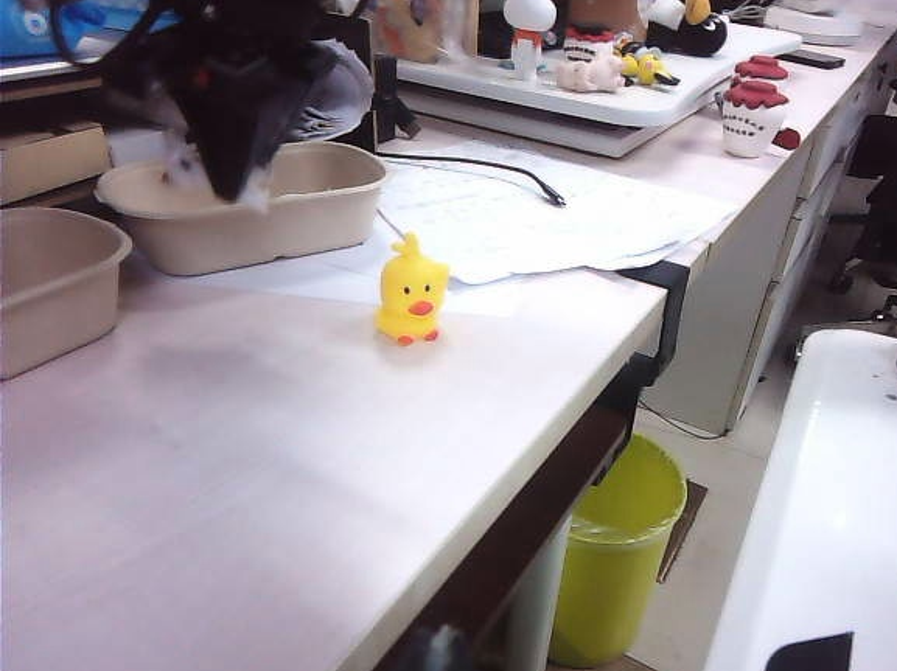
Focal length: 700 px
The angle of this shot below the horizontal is 31°.
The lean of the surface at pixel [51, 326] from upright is 15°.
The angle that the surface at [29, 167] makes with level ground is 90°.
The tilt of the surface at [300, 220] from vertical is 19°.
